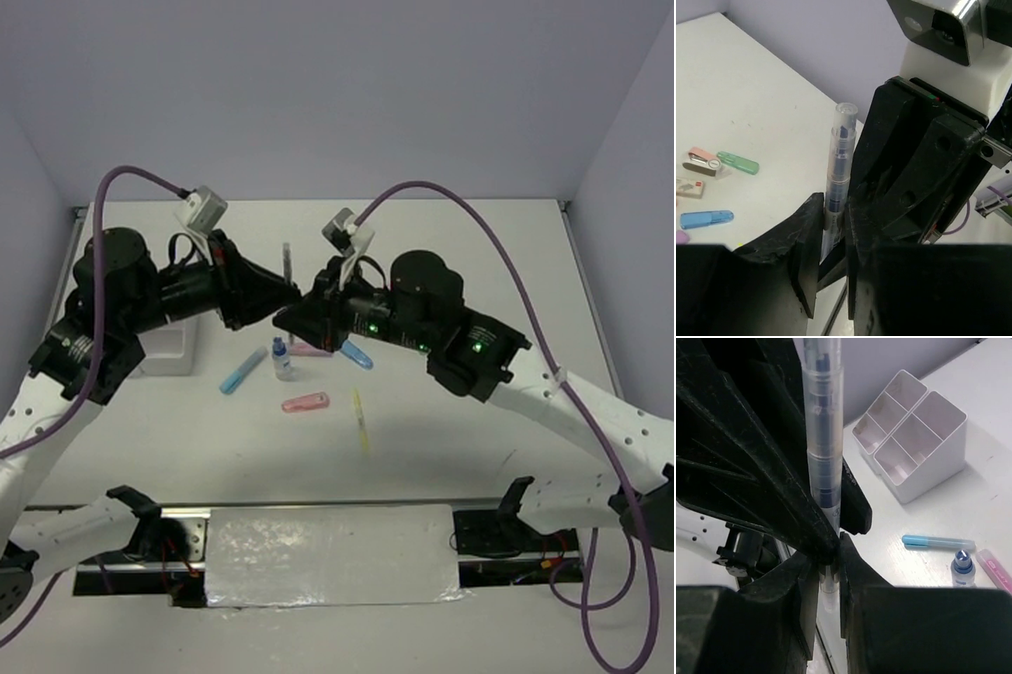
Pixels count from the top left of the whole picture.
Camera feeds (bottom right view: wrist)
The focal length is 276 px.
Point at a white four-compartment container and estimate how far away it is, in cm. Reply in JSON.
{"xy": [931, 471], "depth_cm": 48.6}
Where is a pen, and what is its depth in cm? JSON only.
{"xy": [820, 429], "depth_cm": 7.8}
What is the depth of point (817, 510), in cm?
9.0
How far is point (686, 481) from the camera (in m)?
0.116
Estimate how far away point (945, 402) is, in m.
0.458
